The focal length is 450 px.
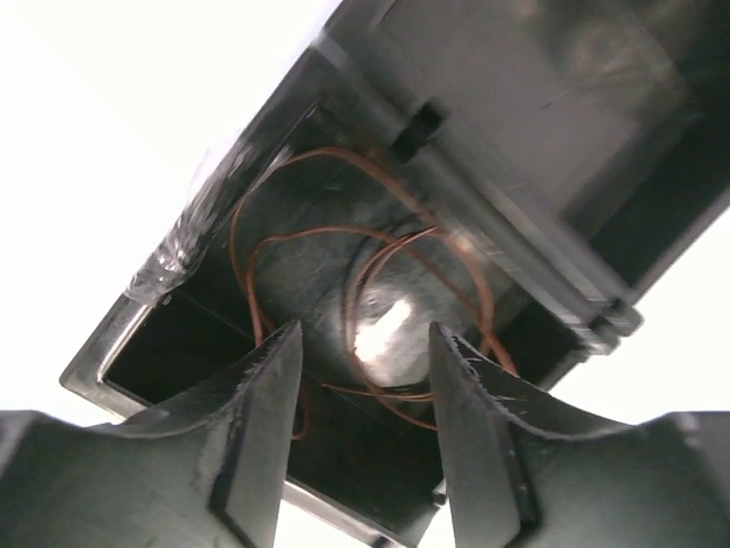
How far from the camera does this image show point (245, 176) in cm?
11.7

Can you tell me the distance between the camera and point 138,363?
0.492 feet

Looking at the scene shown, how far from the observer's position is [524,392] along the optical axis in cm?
8.8

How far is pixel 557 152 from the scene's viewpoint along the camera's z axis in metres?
0.21

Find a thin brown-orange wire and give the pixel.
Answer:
(365, 230)

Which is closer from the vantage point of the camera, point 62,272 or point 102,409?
point 102,409

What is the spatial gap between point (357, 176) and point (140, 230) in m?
0.10

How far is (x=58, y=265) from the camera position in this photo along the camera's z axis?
196 millimetres

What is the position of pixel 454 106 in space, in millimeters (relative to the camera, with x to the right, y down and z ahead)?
(38, -76, 196)

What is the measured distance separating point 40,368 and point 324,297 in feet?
0.46

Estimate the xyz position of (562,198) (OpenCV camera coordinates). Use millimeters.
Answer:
(95, -39, 217)

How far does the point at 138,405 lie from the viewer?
0.14 metres

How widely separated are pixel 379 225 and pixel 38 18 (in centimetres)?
15.4

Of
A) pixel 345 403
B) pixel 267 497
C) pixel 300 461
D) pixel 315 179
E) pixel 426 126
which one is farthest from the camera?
pixel 345 403

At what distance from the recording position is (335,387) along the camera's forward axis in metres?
0.23

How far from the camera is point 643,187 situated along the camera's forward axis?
0.710ft

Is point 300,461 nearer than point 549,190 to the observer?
Yes

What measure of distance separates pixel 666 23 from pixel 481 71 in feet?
0.25
